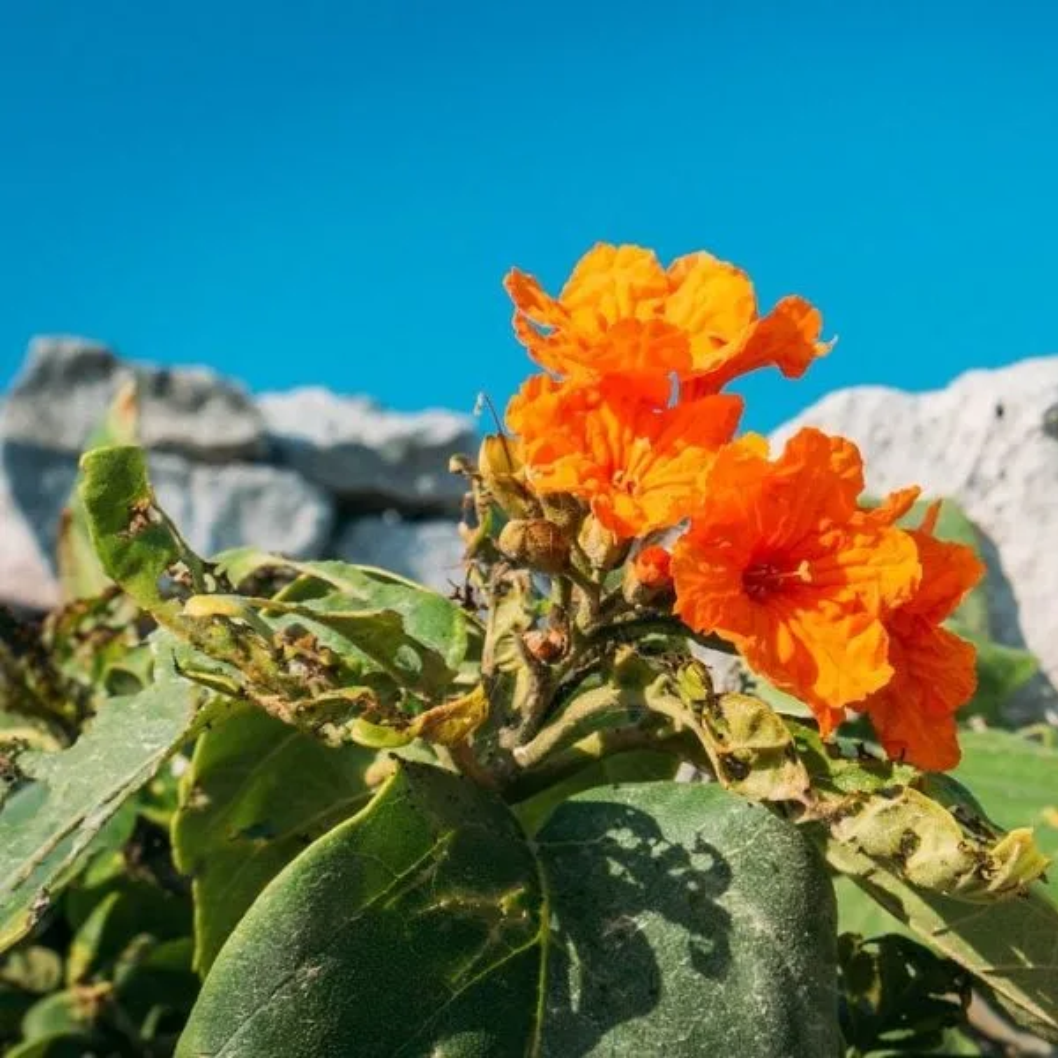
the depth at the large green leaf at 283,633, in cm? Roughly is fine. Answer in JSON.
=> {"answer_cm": 38}
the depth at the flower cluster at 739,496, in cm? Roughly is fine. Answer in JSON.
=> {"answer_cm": 36}
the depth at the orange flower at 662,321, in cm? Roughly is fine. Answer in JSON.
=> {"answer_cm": 37}
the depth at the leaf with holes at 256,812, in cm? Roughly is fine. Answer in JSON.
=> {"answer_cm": 42}
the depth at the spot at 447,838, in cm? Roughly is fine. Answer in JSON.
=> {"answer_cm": 36}
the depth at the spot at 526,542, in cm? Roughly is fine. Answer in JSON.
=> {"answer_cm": 37}
